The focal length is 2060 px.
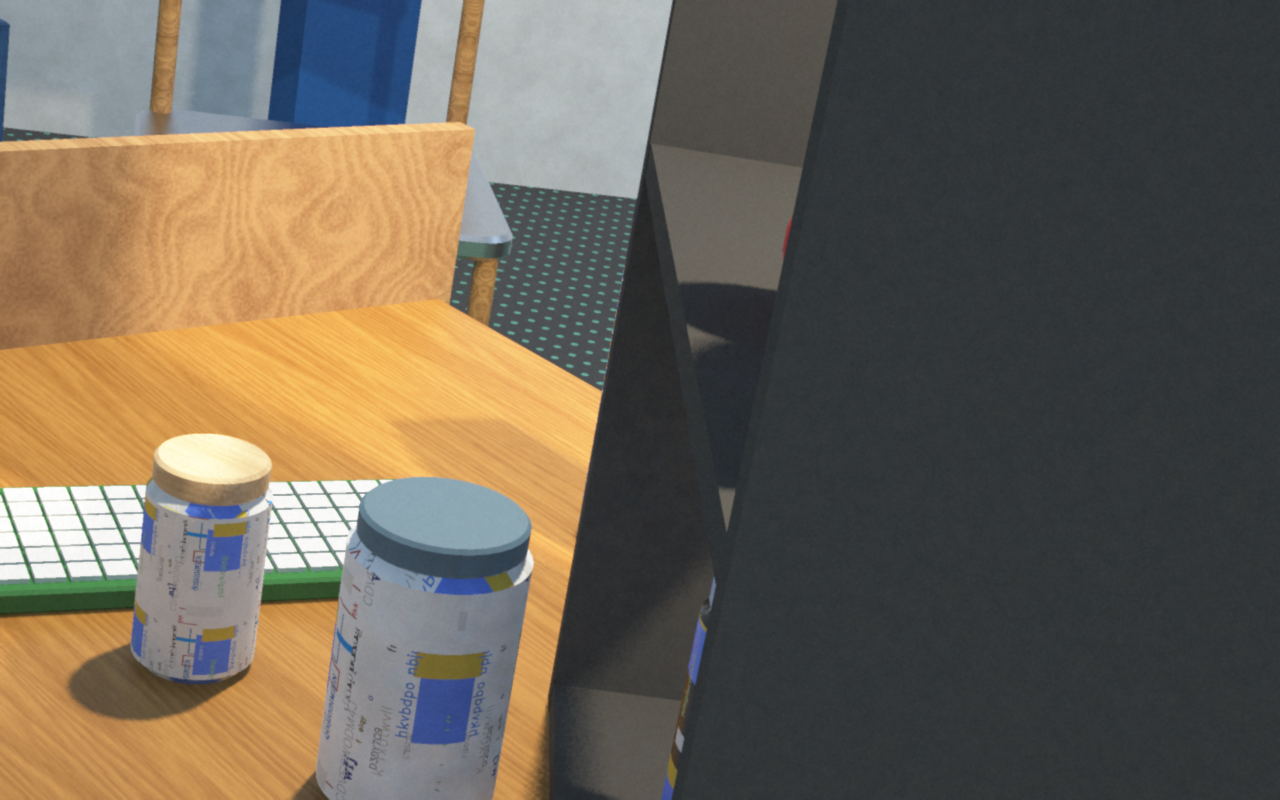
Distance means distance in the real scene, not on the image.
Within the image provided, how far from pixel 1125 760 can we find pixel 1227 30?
210 mm

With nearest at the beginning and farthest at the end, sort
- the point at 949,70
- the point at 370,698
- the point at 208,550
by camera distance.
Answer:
the point at 949,70, the point at 370,698, the point at 208,550

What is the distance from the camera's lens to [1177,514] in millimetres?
561

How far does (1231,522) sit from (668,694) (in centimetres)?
56.4

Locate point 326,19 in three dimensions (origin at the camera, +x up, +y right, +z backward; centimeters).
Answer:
(54.3, -44.8, -294.0)

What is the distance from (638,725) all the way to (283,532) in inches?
10.37

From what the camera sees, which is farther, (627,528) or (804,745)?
(627,528)

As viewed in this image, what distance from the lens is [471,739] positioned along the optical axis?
953 mm

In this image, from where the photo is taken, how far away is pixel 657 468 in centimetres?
104.5

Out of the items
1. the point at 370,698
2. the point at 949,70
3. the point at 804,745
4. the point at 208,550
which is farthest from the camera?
the point at 208,550

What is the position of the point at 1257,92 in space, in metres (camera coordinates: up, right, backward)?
(0.077, 0.155, -0.518)

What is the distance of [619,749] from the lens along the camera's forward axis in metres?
1.04

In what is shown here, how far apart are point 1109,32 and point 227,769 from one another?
63.4cm

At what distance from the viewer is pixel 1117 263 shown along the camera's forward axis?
1.750 feet

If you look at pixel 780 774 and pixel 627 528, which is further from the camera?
pixel 627 528

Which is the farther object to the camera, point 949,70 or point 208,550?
point 208,550

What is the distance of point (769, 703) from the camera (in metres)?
0.58

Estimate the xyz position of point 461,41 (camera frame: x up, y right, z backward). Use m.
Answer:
(0.465, -0.232, -2.673)

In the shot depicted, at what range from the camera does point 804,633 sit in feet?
1.87

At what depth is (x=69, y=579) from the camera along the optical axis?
1.11 m

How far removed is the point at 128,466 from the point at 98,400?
105mm

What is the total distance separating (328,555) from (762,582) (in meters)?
0.66

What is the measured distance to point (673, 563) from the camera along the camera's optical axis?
1.06 metres
